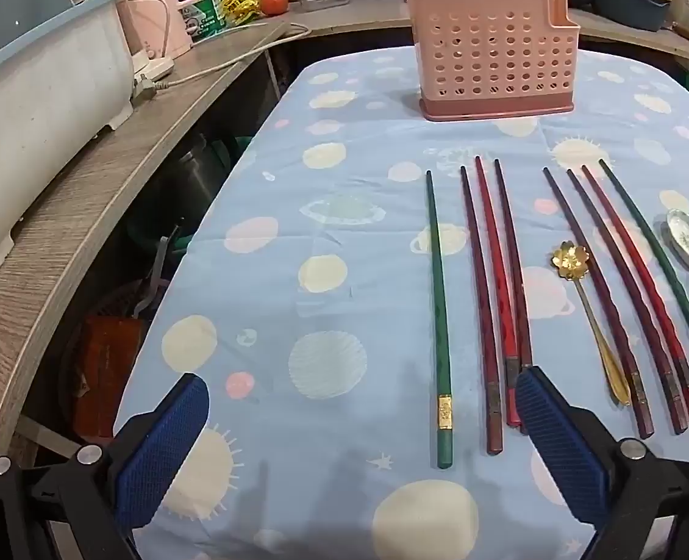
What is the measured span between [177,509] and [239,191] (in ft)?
0.932

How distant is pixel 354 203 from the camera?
30.6cm

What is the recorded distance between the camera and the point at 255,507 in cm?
17.2

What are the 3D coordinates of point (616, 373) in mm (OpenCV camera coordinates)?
(157, 57, 170)

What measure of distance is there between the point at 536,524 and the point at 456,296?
14.7 centimetres

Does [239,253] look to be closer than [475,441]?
No

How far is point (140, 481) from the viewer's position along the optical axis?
0.068 meters

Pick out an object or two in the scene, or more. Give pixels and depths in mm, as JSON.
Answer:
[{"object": "green chopstick", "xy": [440, 318], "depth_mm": 223}, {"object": "desk", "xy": [297, 233], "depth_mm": 297}, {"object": "pink perforated holder", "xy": [492, 53], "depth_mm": 306}, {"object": "gold flower-bowled spoon", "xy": [589, 318], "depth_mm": 199}]

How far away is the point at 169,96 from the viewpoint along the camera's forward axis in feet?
1.373

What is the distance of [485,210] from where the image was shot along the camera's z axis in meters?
0.271

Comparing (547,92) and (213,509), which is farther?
(547,92)

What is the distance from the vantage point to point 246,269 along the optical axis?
0.282 meters

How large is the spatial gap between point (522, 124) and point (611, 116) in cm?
13.0

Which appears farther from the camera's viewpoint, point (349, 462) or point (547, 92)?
point (547, 92)

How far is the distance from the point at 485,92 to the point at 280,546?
0.422 meters

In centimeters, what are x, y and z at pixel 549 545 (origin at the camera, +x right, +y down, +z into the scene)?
(9.8, 13.2, 12.9)

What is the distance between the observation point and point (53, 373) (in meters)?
0.454

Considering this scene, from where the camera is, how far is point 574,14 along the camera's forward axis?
56.9 cm
